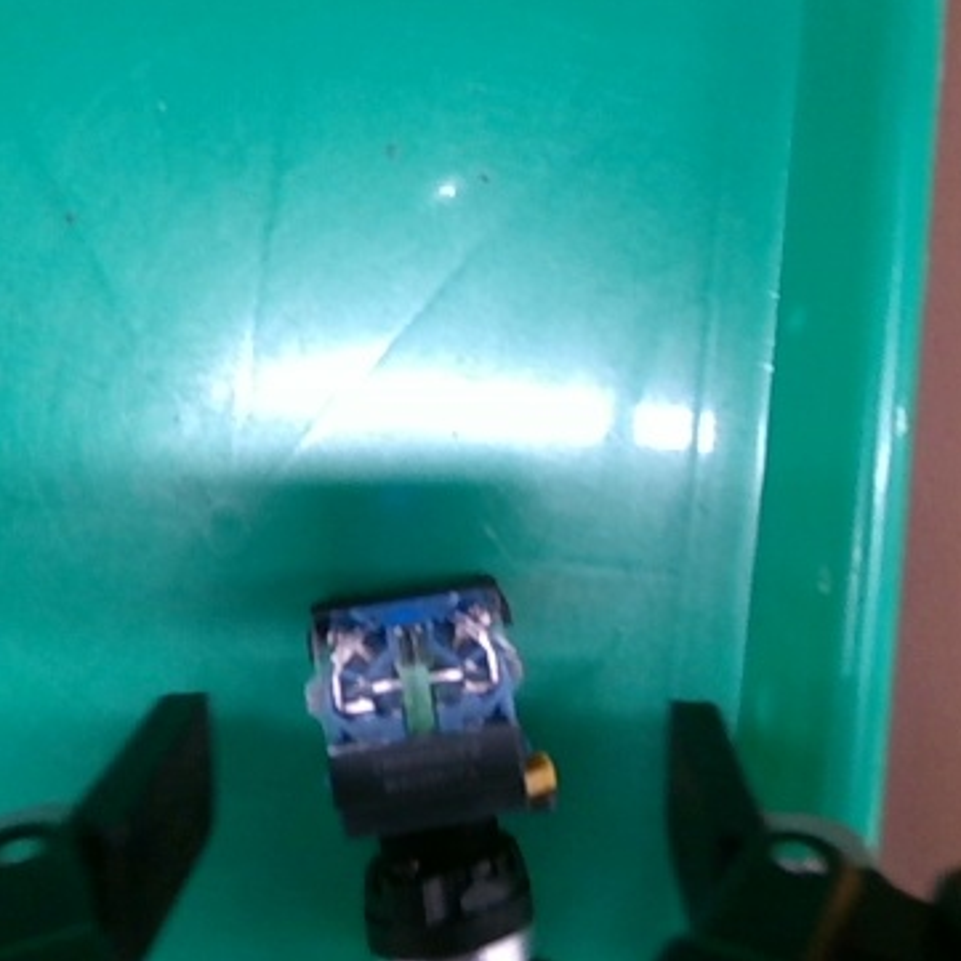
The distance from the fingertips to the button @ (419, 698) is 13 millimetres.
